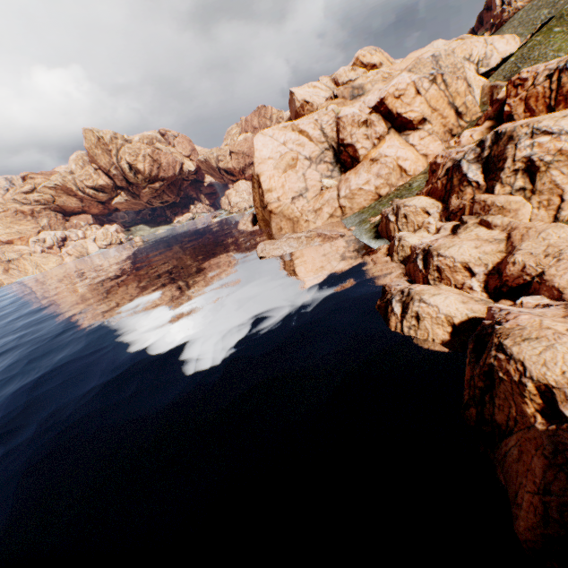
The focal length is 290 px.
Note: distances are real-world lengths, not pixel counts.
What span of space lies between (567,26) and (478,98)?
18.6m

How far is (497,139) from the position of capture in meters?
24.4

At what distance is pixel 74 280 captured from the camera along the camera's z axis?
70894 millimetres

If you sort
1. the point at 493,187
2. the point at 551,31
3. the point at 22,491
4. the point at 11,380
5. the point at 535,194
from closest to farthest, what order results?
the point at 22,491, the point at 535,194, the point at 493,187, the point at 11,380, the point at 551,31

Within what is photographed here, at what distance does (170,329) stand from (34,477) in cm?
1437

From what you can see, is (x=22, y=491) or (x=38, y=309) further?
(x=38, y=309)

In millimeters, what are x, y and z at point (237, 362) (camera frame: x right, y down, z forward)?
(-3225, 5474, 20025)

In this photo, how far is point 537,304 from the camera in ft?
46.0

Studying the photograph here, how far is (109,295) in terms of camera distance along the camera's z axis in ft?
157

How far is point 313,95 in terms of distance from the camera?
70846 mm

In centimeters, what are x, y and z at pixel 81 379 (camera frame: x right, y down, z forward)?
(-1689, 798, 2402)

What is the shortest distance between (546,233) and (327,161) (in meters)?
50.0

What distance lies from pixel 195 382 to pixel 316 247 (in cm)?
2643

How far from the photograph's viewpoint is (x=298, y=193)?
194 ft

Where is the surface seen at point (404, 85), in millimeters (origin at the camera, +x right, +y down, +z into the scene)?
(21840, -35981, 51835)

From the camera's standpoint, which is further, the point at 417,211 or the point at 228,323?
the point at 417,211

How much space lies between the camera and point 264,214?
60876 millimetres

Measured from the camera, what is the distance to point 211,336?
24.6m

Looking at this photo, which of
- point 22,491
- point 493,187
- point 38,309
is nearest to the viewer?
point 22,491

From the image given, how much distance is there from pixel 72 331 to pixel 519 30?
123 metres

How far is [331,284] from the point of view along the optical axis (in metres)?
27.8

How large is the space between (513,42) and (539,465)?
94.5m

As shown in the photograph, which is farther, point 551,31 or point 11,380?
point 551,31
